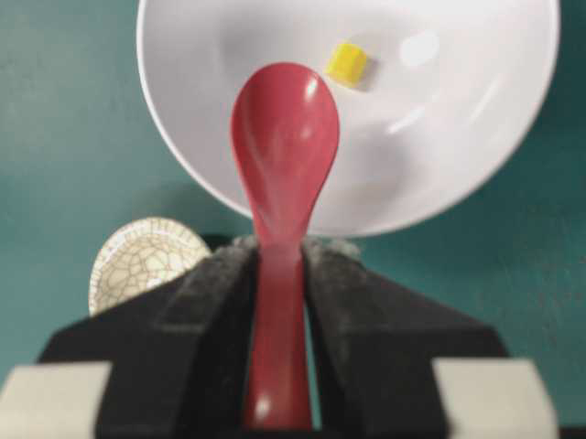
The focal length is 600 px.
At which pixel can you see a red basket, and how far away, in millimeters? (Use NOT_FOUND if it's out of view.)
NOT_FOUND
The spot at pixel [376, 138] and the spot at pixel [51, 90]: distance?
168 mm
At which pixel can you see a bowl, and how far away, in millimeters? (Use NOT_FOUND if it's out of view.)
[458, 136], 236 mm
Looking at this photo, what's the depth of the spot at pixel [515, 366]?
77 mm
